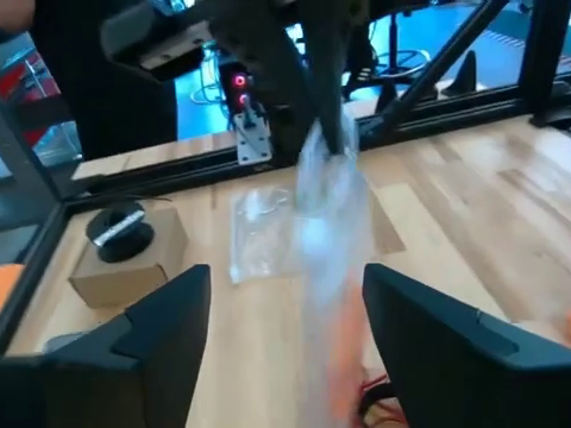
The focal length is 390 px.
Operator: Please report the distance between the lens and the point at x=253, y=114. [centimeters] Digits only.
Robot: 70.2
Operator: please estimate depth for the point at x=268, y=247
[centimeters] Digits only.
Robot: 45.9
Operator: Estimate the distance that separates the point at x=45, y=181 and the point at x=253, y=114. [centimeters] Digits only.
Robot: 79.8
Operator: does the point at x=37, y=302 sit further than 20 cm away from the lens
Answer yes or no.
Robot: Yes.
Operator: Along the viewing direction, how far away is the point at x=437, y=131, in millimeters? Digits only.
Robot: 601
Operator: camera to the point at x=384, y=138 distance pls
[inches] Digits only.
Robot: 23.4
